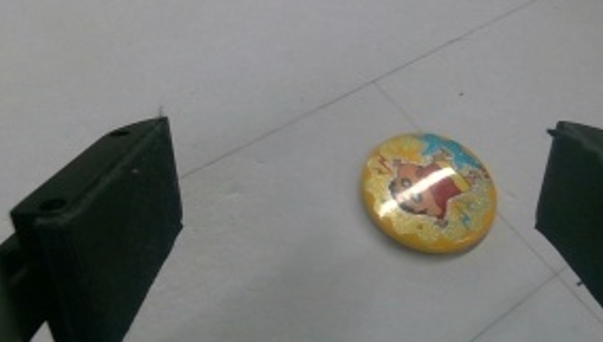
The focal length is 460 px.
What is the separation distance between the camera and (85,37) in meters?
0.19

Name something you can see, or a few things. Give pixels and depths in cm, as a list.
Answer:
- small round yellow badge (429, 190): 14.3 cm

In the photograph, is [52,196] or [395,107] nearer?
[52,196]

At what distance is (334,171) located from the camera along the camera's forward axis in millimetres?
155

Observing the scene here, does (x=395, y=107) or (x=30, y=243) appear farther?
(x=395, y=107)

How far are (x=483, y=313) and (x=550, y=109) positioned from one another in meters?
0.09

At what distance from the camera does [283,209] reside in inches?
5.80

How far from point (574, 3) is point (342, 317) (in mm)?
174

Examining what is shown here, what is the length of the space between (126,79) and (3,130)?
0.04 meters

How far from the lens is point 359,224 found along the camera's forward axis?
5.66 inches

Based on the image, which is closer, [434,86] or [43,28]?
[434,86]

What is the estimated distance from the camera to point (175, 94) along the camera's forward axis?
6.87 inches

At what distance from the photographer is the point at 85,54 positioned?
187 millimetres

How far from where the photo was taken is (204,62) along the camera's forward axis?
183 mm

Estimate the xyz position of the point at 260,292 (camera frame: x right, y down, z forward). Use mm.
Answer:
(-12, 35, 133)

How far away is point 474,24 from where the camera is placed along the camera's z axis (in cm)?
19.3

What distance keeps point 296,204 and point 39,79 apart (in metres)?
0.11

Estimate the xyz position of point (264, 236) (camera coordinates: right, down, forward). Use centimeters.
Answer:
(-1.1, 2.0, 14.2)
